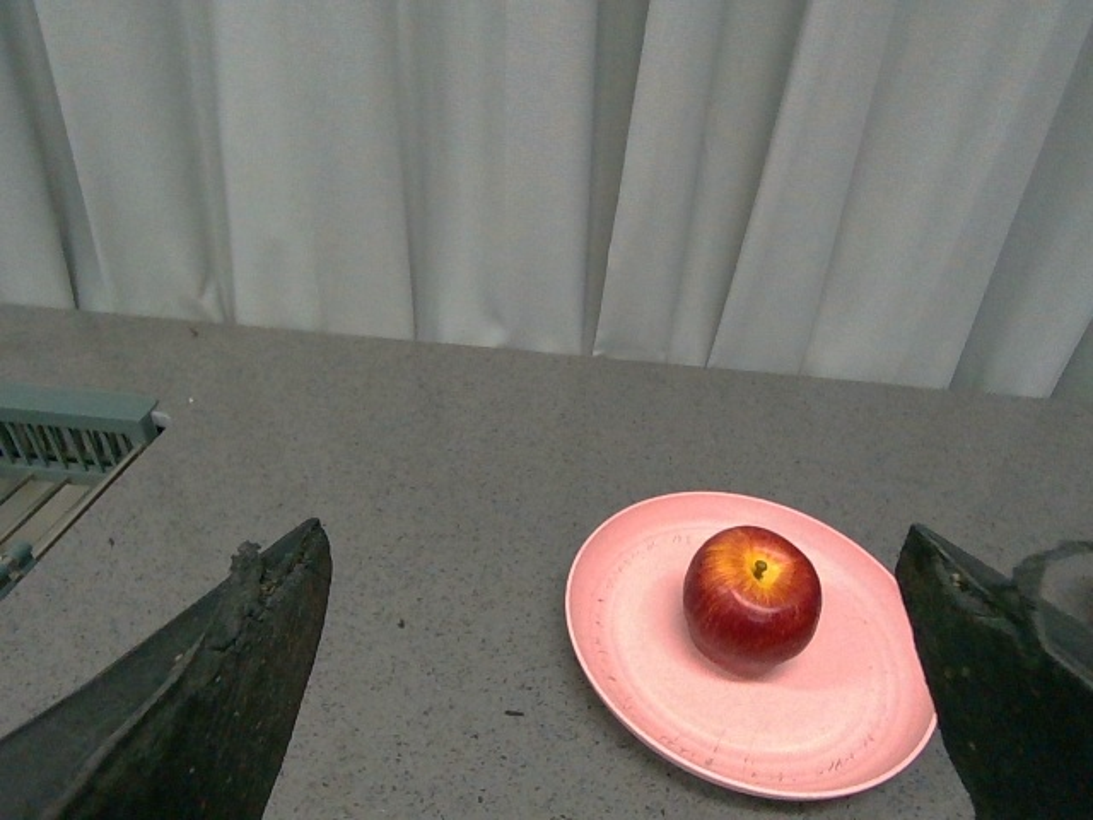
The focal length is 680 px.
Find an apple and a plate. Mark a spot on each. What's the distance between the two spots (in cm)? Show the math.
Apple: pixel (753, 598), depth ≈ 38.2 cm
Plate: pixel (837, 721), depth ≈ 39.0 cm
Gap across the image ≈ 9.0 cm
Depth gap = 39.0 - 38.2 = 0.8 cm
Total distance = sqrt(gap across the image^2 + depth gap^2) = sqrt(9.0^2 + 0.8^2) = 9.0 cm
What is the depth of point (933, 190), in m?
0.639
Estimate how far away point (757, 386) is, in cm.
72.9
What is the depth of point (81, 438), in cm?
63.0
